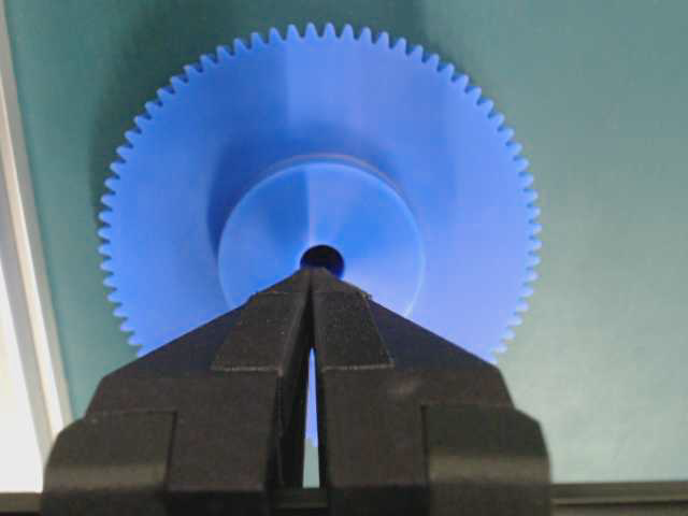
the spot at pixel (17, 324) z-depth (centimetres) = 18
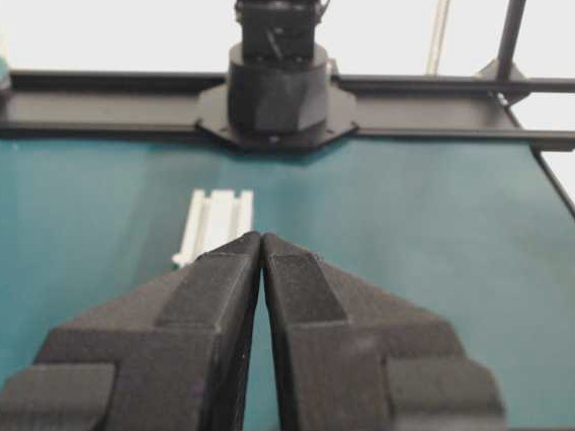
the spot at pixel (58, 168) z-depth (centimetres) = 74
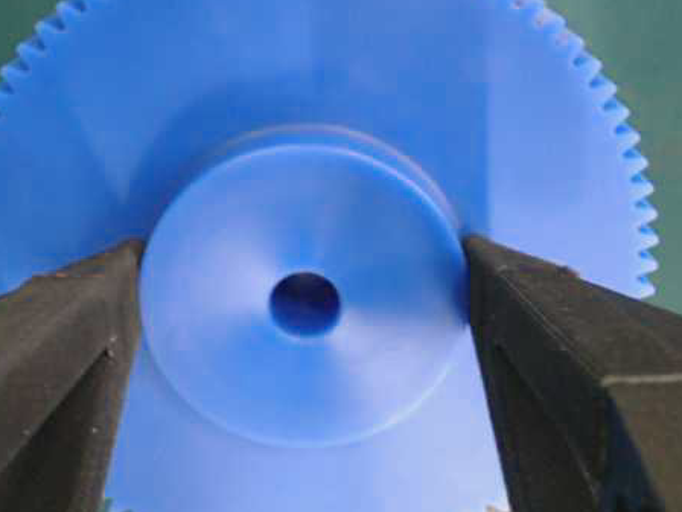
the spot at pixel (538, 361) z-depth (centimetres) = 12
